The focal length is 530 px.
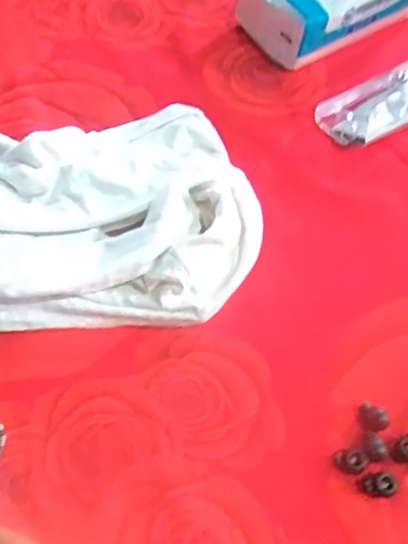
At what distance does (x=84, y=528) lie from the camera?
11.56 inches

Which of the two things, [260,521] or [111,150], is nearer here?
[260,521]

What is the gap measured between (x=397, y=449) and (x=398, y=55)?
35.7 cm

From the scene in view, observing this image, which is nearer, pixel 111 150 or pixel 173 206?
pixel 173 206

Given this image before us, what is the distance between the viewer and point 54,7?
0.54 meters

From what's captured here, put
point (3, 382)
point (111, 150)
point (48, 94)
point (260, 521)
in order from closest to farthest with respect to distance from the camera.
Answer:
point (260, 521)
point (3, 382)
point (111, 150)
point (48, 94)

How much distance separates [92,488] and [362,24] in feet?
1.49

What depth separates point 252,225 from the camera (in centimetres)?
38.6

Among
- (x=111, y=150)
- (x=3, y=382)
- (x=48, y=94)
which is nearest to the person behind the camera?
(x=3, y=382)

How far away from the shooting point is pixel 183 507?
0.30m

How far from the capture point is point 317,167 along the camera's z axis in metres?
0.45

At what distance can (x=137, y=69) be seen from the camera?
501mm

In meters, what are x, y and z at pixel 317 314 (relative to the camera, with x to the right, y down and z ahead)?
(0.079, 0.031, 0.377)

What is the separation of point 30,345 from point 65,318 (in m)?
0.03

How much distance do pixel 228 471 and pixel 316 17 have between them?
375 millimetres

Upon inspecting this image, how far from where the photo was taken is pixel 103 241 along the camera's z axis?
1.214ft

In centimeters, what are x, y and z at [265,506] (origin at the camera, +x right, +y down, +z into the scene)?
(3.7, 14.1, 31.0)

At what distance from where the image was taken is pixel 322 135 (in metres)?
0.46

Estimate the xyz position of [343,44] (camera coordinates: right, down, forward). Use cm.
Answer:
(12.3, -20.1, 51.3)

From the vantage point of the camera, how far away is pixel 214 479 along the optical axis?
31.6 centimetres

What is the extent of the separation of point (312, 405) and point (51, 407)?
0.559 ft

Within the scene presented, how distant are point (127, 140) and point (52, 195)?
0.09m

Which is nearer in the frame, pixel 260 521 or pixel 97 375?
pixel 260 521
